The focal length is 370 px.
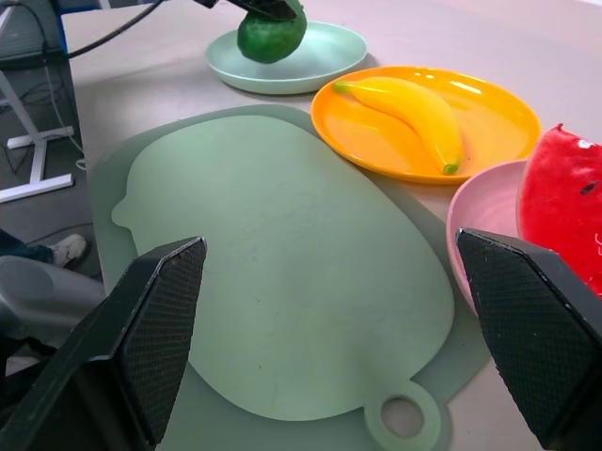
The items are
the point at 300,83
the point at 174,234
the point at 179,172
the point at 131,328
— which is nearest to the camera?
the point at 131,328

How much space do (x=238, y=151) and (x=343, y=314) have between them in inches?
6.89

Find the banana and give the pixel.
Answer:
[411,107]

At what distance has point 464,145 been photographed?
313 millimetres

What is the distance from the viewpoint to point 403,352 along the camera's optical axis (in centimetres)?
18.7

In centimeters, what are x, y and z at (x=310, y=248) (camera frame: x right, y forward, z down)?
(0.9, 24.1, 1.6)

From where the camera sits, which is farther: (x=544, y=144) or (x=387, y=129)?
(x=387, y=129)

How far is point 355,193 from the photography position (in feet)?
0.904

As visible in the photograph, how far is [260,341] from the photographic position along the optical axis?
19.6cm

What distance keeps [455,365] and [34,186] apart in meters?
1.684

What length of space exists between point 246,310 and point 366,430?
0.284 ft

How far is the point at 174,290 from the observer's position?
7.7cm

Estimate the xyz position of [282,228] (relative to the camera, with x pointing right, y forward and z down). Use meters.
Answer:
(-0.010, 0.254, 0.004)

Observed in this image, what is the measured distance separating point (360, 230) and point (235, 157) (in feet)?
0.420

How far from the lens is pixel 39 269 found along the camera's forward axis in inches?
17.10

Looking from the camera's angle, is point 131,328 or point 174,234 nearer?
point 131,328

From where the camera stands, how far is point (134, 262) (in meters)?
0.076

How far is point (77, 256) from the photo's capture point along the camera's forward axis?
1.191m
